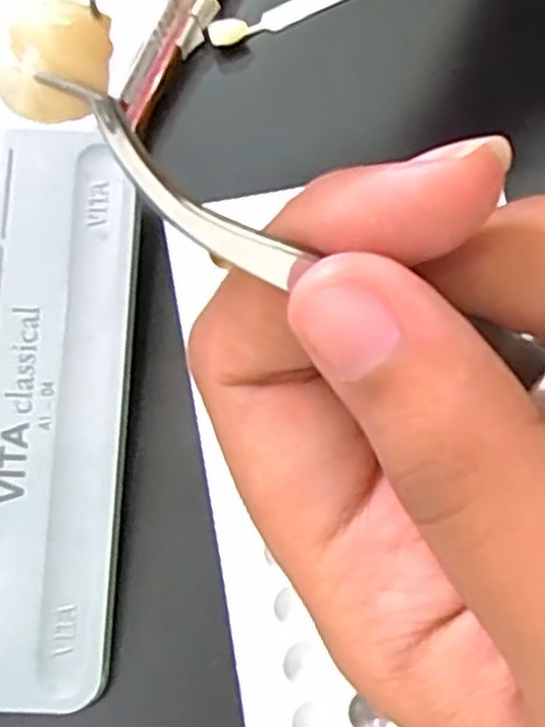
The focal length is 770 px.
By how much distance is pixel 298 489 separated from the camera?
0.09 meters

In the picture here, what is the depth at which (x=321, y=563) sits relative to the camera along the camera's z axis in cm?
9.1

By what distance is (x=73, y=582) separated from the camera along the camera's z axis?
0.628 feet

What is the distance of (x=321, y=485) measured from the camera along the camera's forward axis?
91 millimetres

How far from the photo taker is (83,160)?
0.21 meters

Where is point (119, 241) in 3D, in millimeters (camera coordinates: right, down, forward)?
(-39, -31, 211)

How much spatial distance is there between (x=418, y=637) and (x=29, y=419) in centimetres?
13.9

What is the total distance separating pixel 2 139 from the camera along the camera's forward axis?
218 mm

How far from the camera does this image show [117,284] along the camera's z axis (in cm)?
20.9

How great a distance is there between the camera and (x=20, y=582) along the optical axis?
0.627ft

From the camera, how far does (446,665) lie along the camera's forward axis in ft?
0.28

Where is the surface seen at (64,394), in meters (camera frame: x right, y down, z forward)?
(-0.052, 0.009, 0.202)

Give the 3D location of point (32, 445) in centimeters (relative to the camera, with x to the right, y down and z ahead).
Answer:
(-6.0, 2.1, 19.9)

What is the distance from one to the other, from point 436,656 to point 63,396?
13.9cm

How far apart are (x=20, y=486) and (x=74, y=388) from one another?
0.03m
